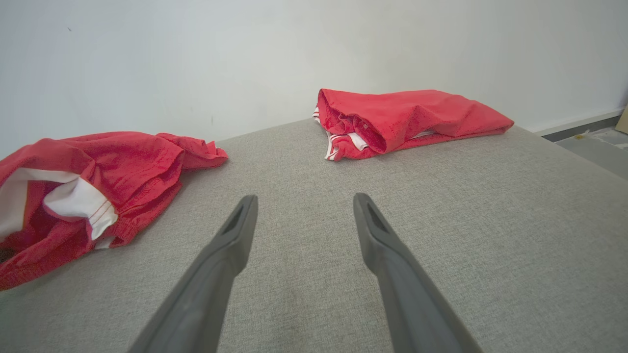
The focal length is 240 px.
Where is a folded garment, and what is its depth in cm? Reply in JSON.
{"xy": [407, 117], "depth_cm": 24.7}
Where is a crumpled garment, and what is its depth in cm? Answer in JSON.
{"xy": [98, 167], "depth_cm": 23.5}
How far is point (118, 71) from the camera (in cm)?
47.9
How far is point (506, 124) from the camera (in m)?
0.269
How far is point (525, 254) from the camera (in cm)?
15.7
